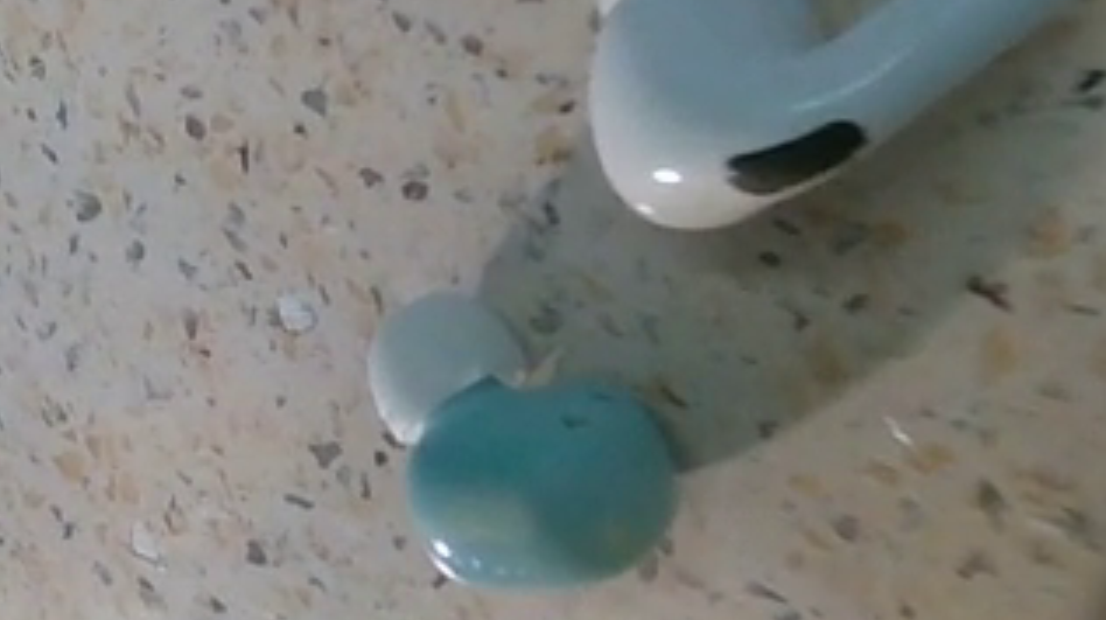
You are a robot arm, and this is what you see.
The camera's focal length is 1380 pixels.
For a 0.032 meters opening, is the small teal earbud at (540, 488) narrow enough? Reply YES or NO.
YES
